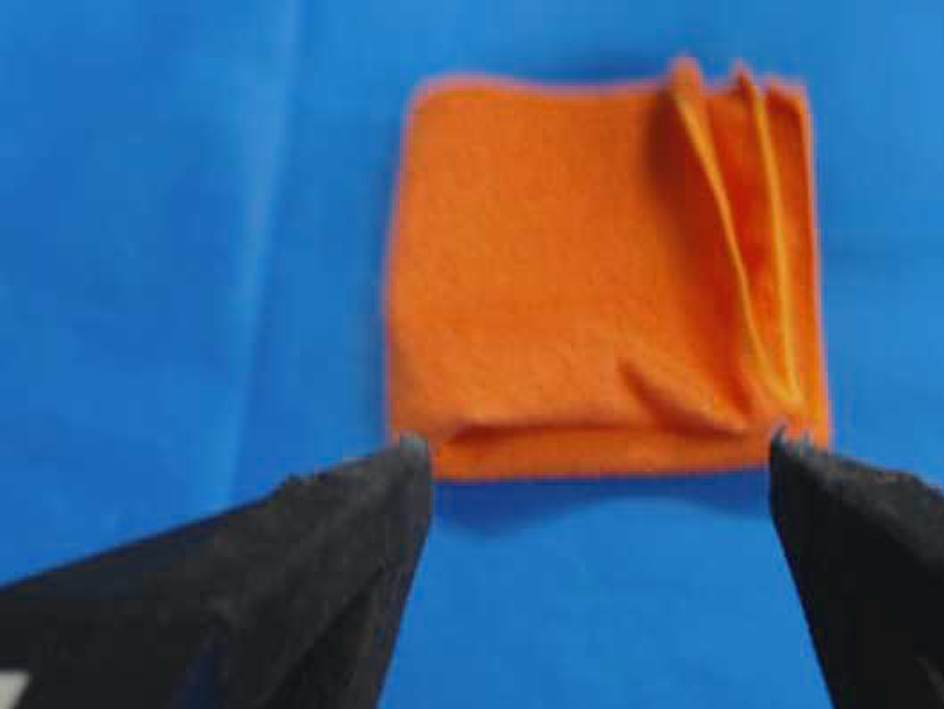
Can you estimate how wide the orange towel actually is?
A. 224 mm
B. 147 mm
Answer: B.
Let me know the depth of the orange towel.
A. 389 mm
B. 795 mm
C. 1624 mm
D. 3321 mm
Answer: A.
